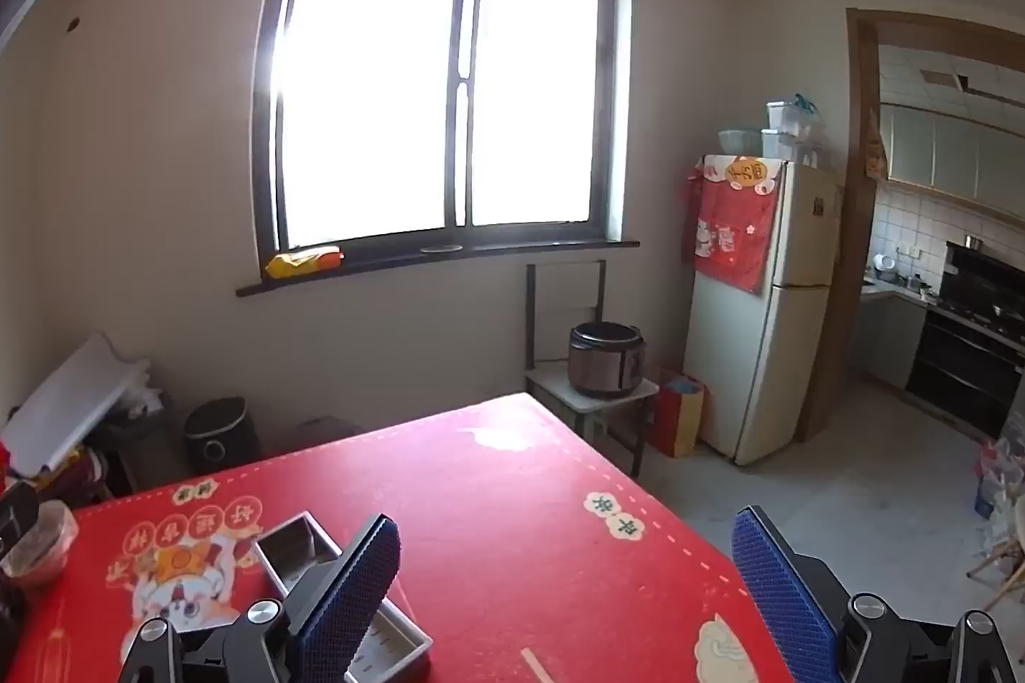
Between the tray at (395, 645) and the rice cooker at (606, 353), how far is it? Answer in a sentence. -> The actual distance between the rice cooker at (606, 353) and the tray at (395, 645) is close to 3.9 ft.
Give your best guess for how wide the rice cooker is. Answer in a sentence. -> For the rice cooker, the width is 0.9 ft.
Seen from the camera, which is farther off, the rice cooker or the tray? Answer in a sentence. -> Between the rice cooker and the tray, the more distant from the lens is the rice cooker.
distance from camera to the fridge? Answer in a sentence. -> The fridge lies at roughly 5.7 ft from the camera.
